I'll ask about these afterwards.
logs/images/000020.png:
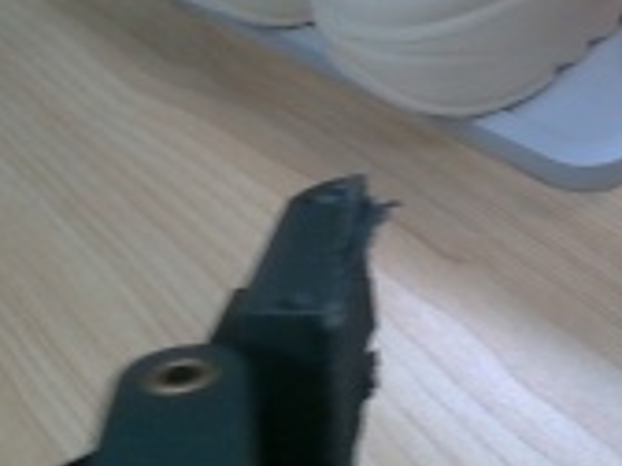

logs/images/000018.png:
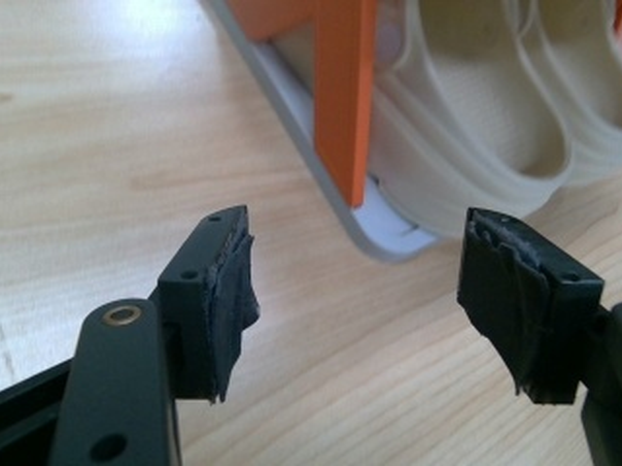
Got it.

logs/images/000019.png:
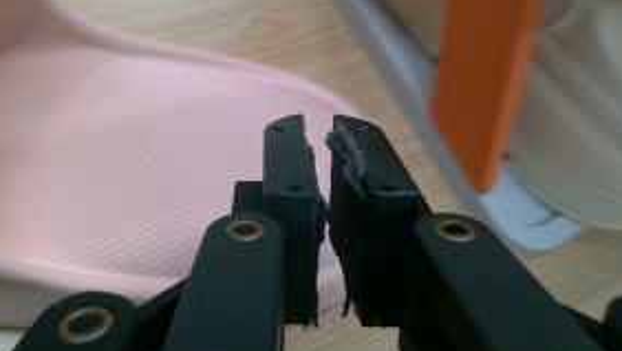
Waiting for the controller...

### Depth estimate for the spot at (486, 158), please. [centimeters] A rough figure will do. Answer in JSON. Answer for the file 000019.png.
{"answer_cm": 18}

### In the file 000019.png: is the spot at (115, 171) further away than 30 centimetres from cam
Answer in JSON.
{"answer": false}

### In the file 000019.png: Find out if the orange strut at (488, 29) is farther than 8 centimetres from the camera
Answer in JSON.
{"answer": true}

